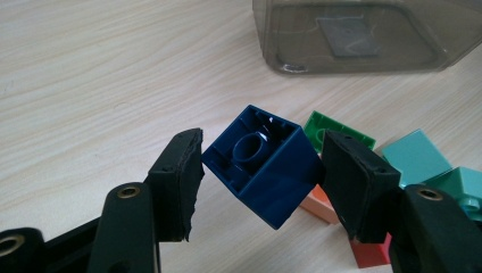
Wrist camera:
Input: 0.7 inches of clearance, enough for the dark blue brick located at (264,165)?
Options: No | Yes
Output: No
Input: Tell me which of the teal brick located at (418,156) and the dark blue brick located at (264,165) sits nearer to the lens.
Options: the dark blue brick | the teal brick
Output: the dark blue brick
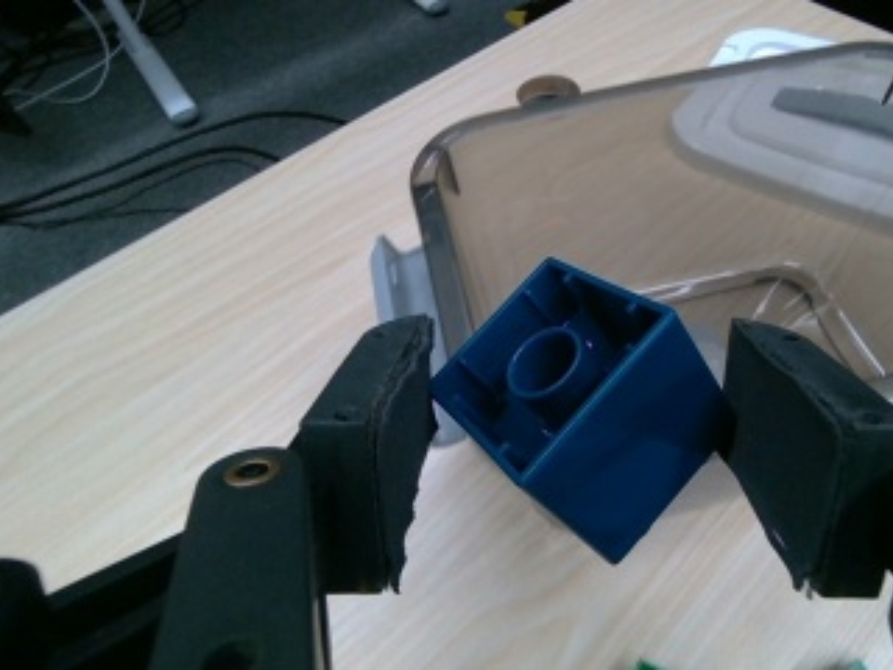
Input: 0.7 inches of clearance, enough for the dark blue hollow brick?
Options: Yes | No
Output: No
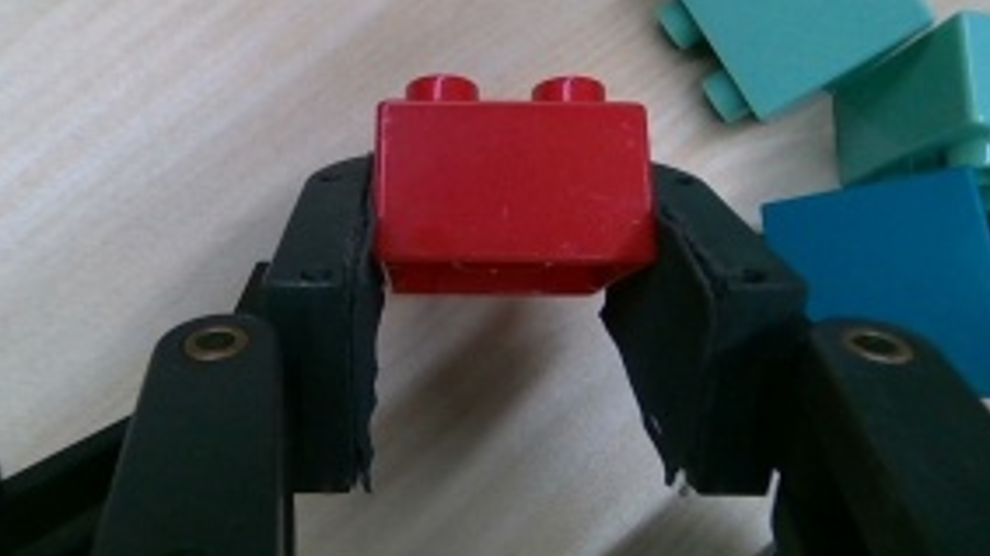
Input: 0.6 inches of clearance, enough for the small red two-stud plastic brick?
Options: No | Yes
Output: No
